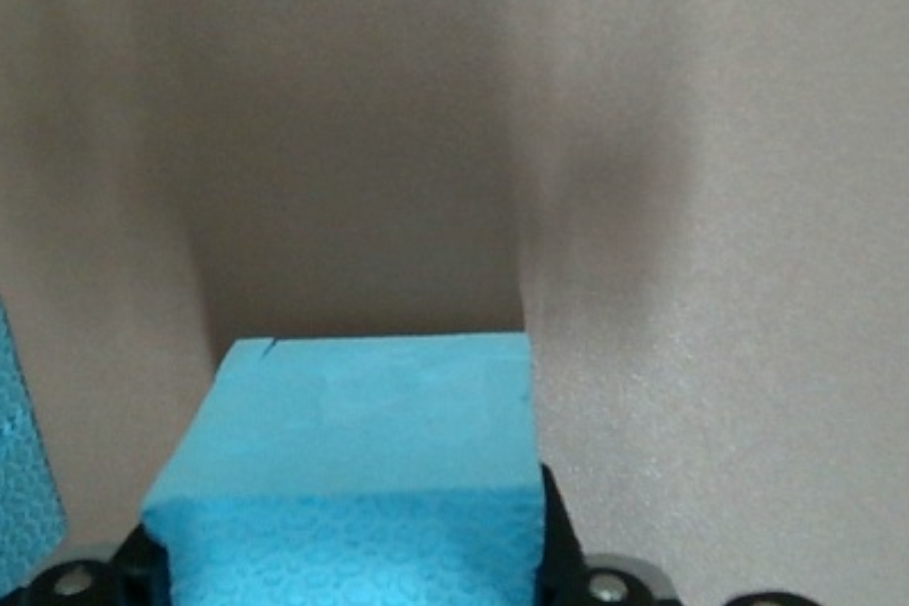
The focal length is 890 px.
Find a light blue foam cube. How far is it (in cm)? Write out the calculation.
Location: (349, 522)
Edge pixels: (156, 536), (543, 536)
Apparent span = 543 − 156 = 387 px
Physical span ≈ 5.5 cm
Distance = focal length × physical span ÷ apparent span = 890 × 5.5 ÷ 387 = 12.6 cm
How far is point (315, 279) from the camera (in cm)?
18.4
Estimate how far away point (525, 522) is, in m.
0.12
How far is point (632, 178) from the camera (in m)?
0.17
